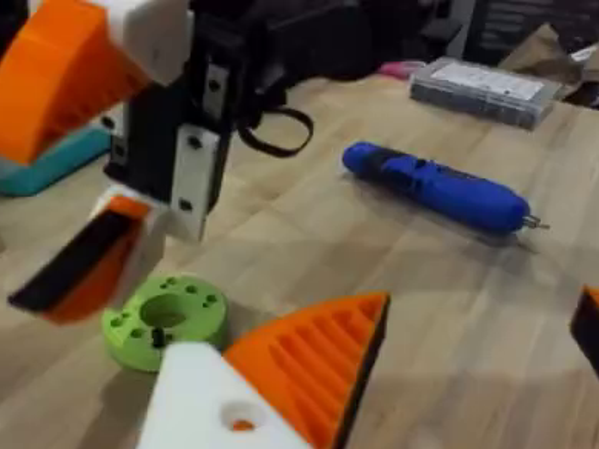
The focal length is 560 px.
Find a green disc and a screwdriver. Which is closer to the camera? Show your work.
Green disc: at (174, 312), depth ≈ 42.2 cm
Screwdriver: at (475, 200), depth ≈ 53.2 cm
Comparison: 42.2 < 53.2
Answer: green disc
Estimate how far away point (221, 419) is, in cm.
10.8
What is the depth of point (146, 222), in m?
0.293
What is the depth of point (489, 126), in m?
0.772
